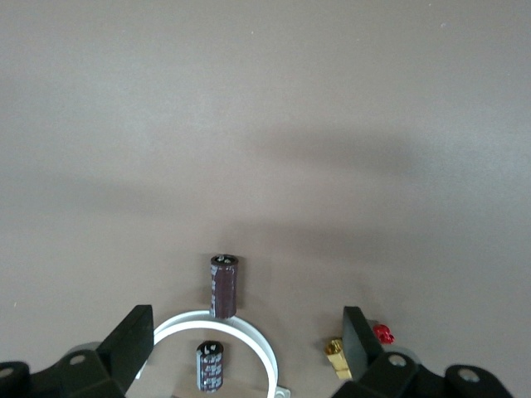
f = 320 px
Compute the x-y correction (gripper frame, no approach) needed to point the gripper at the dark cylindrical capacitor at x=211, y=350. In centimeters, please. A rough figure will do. Move 5 cm left and 12 cm down.
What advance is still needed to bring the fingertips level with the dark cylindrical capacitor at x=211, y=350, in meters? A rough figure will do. Approximately 0.19 m.
